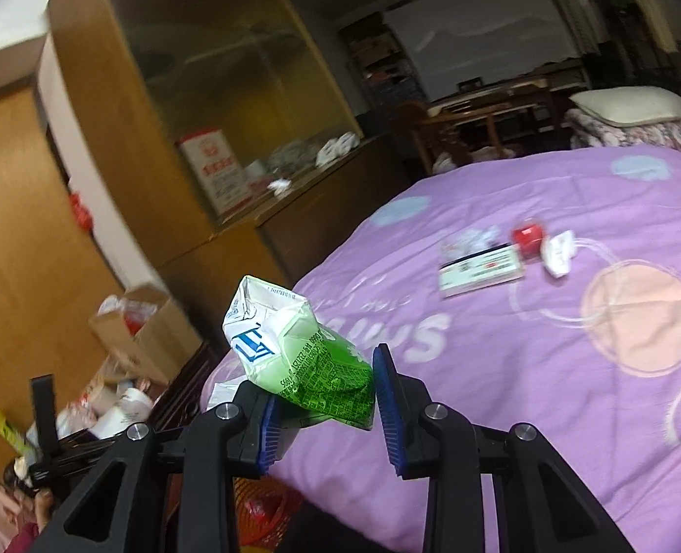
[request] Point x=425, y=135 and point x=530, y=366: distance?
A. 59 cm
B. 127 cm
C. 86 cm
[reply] B
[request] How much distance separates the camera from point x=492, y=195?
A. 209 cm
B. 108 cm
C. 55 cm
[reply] C
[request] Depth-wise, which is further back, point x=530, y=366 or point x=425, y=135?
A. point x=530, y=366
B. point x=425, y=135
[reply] B
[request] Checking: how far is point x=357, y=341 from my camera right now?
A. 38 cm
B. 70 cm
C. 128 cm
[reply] A
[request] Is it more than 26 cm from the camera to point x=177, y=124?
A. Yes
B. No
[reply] A
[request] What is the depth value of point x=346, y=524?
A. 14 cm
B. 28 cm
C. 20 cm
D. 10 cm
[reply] C
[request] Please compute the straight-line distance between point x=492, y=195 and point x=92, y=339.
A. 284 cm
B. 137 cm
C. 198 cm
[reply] B
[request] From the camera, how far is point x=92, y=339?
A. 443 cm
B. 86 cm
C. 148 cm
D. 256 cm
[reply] B
